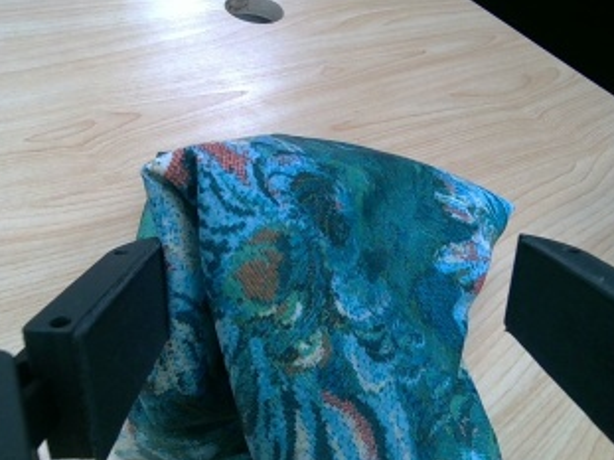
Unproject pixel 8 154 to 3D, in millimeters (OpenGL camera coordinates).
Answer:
(-151, 38, -211)

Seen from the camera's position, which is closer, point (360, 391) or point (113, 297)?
point (113, 297)

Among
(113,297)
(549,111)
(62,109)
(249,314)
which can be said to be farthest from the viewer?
(549,111)

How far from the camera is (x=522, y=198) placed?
0.27 metres

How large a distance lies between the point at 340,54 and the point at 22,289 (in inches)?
10.79

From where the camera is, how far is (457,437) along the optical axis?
0.13m

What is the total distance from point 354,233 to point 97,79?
222 millimetres

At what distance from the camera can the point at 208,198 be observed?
0.09 meters

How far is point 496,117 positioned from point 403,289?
0.25 m

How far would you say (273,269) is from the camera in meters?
0.09

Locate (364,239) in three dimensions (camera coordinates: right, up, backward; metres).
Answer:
(0.016, -0.003, -0.122)

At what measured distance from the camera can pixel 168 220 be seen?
0.275ft

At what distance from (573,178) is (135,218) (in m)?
0.28

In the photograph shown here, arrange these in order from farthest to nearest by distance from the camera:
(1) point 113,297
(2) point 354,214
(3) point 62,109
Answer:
(3) point 62,109 → (2) point 354,214 → (1) point 113,297

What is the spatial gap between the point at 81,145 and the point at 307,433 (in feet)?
0.66

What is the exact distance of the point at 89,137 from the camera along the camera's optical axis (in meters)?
0.23

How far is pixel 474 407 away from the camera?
0.13 metres

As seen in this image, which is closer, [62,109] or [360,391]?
[360,391]

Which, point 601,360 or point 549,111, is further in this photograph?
point 549,111

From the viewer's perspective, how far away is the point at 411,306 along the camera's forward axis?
0.416 ft

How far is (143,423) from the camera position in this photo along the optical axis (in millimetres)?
97

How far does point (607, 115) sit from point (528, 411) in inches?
11.51

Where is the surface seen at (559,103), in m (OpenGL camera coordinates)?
(0.209, 0.105, -0.360)
